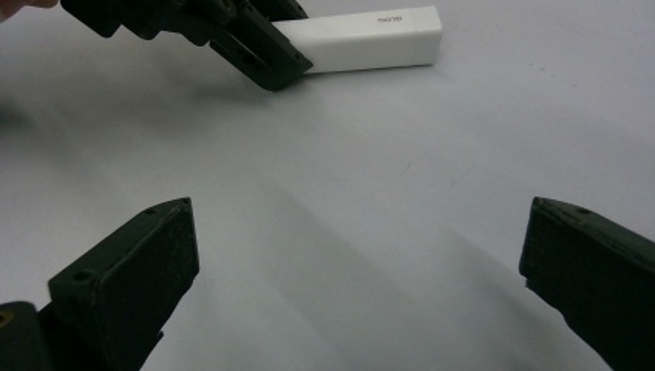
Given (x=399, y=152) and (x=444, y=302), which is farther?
(x=399, y=152)

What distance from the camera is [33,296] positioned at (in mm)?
124

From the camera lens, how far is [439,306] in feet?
0.354

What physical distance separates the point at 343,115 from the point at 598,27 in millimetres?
130

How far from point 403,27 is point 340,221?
90 mm

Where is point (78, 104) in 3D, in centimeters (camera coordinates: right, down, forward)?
(-13.1, -4.2, 17.5)

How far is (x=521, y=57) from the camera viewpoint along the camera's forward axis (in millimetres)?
156

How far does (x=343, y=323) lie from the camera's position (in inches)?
4.28

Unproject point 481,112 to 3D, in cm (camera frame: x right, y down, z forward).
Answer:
(6.6, -3.1, 14.3)

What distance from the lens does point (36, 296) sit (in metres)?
0.123

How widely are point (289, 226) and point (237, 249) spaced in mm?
21

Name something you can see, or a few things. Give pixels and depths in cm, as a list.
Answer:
- block (363, 39): 14.8 cm

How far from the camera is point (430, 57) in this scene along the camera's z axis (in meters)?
0.155

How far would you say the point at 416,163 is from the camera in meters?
0.135

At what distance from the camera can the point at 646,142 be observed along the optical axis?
5.03 inches

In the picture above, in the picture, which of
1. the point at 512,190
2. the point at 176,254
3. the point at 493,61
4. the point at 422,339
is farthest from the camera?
the point at 493,61

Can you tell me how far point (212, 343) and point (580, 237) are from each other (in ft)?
0.352

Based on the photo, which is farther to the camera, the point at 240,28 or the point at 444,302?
the point at 240,28
